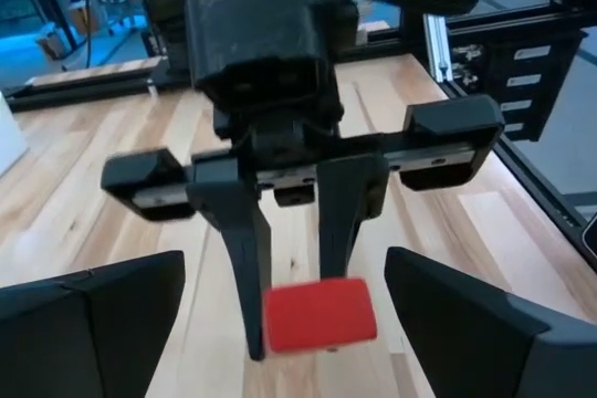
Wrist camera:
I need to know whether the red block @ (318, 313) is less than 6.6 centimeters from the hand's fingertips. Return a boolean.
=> true
